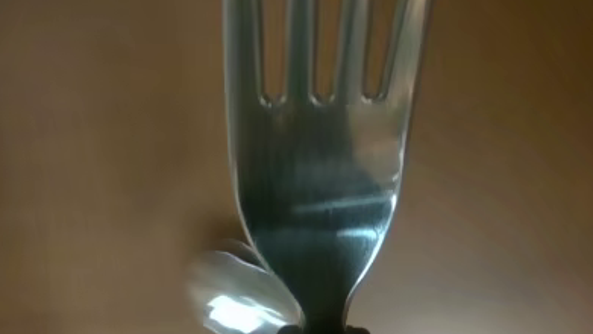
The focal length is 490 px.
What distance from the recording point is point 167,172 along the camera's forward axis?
0.30 metres

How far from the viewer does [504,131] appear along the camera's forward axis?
11.83 inches

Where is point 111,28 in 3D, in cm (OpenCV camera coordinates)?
(-11.0, -8.3, 29.9)

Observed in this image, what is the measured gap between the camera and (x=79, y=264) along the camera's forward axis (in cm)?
29.9

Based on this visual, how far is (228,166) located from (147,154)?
0.159 ft

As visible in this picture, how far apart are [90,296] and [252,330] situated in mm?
99

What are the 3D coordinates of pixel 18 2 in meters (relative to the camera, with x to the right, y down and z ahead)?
(-0.164, -0.098, 0.299)

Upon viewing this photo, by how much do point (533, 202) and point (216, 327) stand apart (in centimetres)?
21.0

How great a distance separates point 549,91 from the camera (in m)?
0.30

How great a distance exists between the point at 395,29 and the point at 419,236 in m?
0.13

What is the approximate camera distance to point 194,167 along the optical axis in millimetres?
299

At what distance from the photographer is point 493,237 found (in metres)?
0.30

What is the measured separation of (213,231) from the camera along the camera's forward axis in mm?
300

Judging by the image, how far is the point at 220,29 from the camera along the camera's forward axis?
30.0cm

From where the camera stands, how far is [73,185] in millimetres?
299

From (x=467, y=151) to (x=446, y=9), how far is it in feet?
0.29

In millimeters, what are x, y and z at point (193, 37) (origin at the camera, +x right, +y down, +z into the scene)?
(-62, -78, 299)

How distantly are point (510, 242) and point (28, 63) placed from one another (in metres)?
0.31
